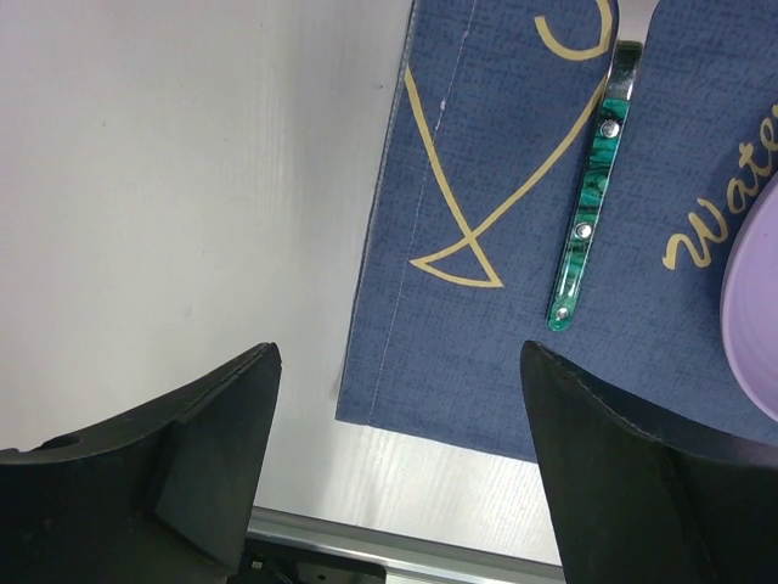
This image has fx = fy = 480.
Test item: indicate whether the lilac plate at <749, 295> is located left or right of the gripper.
Right

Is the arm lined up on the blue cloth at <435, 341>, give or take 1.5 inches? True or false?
False

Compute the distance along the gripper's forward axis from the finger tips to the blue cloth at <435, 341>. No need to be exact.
Approx. 3 inches

